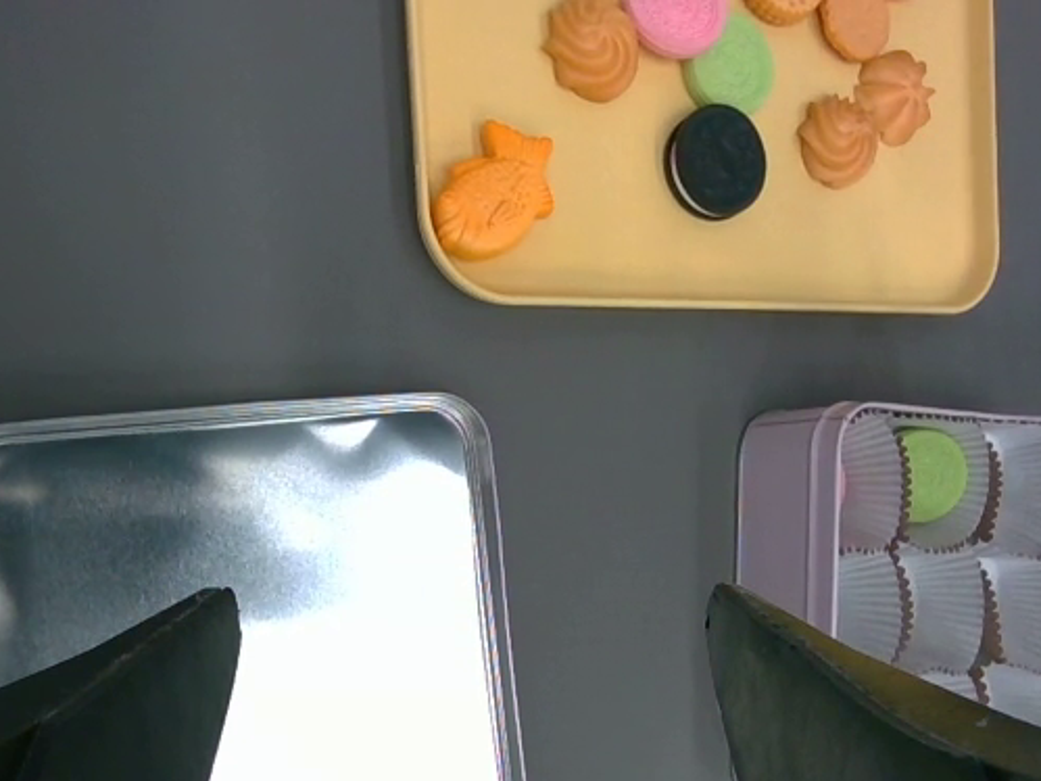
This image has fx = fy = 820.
Planning a pinch grasp on the fish-shaped orange cookie seen at (495, 188): how wide is it? No need to be exact. Don't use digits.
four centimetres
